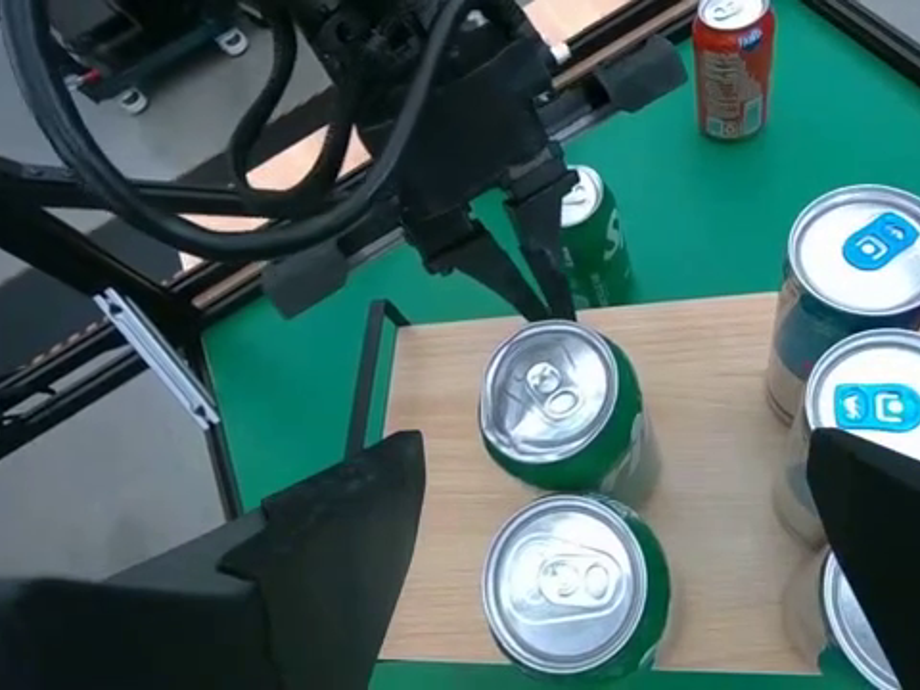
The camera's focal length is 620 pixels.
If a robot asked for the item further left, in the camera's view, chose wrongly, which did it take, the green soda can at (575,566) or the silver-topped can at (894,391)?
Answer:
the silver-topped can
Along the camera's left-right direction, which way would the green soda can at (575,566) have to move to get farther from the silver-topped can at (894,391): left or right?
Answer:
left
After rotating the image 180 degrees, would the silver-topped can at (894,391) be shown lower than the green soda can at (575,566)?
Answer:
yes
